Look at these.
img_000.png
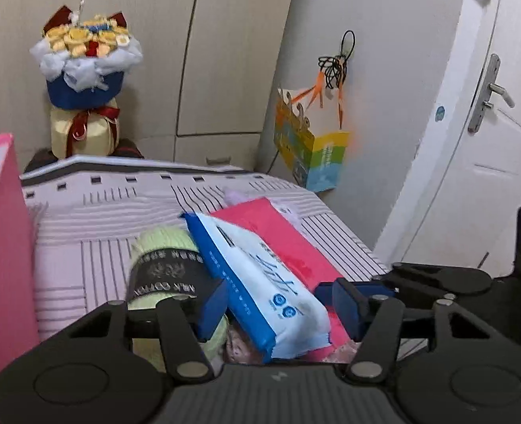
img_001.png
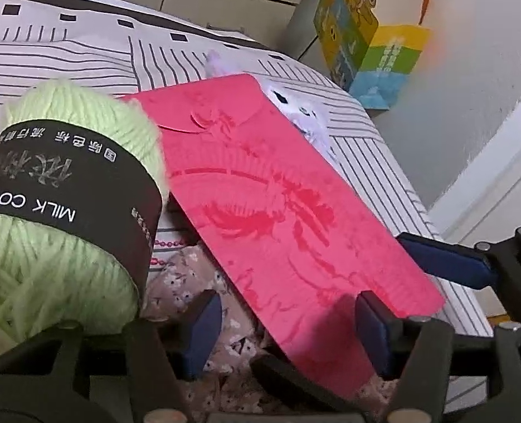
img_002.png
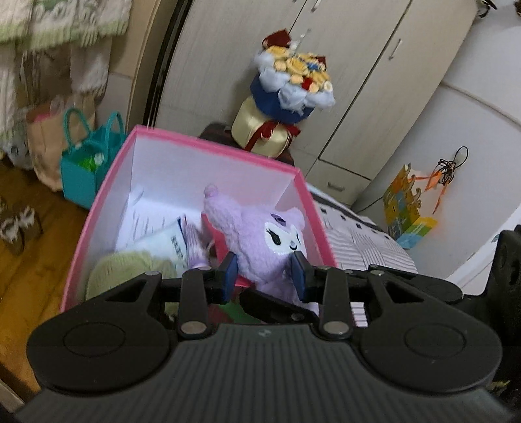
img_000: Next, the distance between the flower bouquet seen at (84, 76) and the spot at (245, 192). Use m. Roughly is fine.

0.42 metres

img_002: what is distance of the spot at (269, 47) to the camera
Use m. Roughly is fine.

0.59 metres

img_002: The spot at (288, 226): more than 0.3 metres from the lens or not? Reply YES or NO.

NO

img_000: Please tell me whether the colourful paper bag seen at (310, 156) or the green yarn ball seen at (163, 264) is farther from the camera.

the colourful paper bag

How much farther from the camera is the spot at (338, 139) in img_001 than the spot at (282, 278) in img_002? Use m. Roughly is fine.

0.19 metres

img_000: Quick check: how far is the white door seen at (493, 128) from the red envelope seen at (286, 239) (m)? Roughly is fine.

0.78 metres

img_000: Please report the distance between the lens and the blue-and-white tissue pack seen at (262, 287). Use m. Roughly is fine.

0.18 metres

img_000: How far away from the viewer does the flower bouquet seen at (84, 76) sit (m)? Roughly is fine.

0.48 metres

